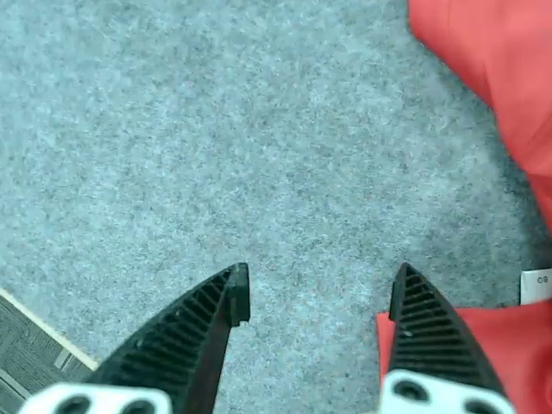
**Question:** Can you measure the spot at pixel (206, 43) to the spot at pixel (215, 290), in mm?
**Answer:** 138 mm.

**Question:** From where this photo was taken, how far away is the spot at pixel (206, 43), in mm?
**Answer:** 198 mm.

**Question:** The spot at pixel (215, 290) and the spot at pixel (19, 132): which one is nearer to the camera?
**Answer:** The spot at pixel (215, 290).

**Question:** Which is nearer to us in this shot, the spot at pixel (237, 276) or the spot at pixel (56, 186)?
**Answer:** The spot at pixel (237, 276).

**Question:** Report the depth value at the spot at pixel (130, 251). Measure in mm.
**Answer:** 215 mm.

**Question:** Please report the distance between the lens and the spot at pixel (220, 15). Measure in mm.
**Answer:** 195 mm.

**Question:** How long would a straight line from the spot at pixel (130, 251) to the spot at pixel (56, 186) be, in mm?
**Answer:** 55 mm.

